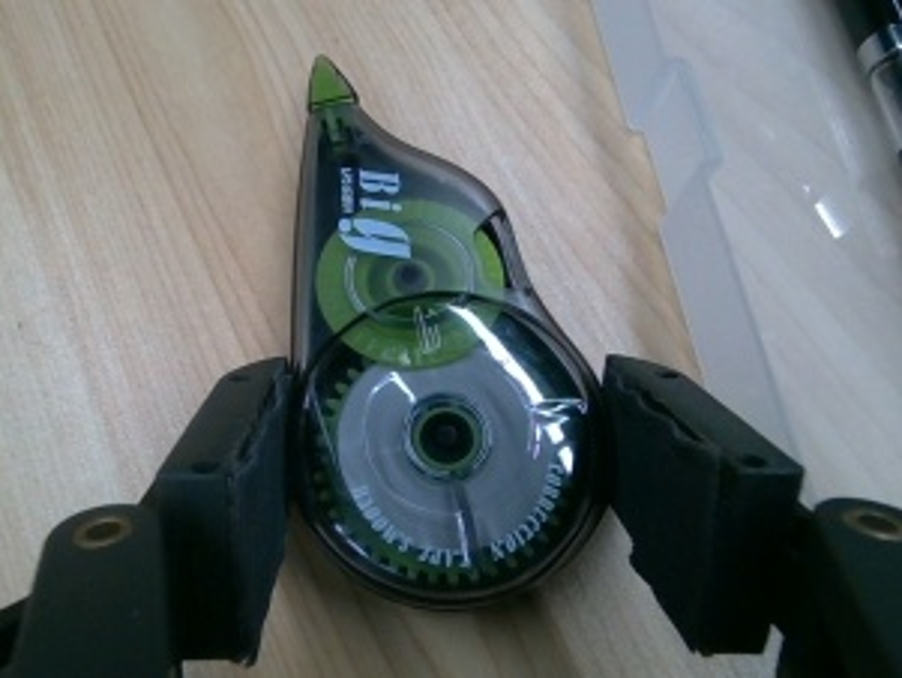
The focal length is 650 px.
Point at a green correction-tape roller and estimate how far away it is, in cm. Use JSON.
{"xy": [451, 490], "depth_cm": 8.2}
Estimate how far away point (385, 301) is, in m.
0.090
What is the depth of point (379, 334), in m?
0.087
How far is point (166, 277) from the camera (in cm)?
12.0
